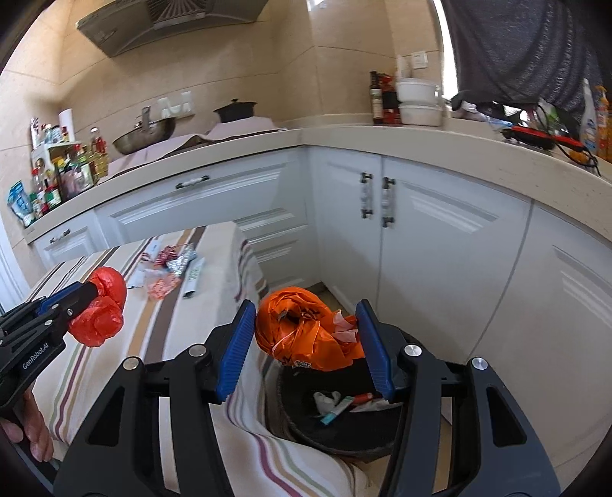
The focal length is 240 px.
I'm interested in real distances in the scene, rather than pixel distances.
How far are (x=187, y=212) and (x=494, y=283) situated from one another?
0.859m

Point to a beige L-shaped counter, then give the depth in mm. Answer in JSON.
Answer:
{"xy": [383, 142], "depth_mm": 431}

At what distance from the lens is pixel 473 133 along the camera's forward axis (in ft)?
2.090

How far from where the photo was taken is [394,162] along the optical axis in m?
0.450

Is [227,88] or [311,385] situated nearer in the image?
[311,385]

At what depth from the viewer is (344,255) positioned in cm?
81.3

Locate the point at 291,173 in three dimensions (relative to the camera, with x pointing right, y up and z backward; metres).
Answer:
(-0.056, 0.266, -0.829)

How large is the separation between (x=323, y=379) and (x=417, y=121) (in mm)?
904

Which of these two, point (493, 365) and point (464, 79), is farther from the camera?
point (464, 79)

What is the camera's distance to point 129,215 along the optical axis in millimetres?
634

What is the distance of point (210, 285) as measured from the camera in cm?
32.1

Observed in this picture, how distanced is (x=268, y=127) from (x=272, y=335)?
886 mm

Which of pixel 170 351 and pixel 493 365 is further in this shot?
pixel 493 365

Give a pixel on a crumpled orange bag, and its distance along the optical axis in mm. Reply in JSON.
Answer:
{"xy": [302, 333], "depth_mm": 118}

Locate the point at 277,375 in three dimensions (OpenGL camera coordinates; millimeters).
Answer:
(-65, -281, -459)

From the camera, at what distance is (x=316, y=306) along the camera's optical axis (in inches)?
4.83

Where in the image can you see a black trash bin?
(306,432)

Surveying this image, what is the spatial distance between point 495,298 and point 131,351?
0.550m

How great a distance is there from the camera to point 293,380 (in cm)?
39.2

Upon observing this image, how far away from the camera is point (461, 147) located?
27.0cm
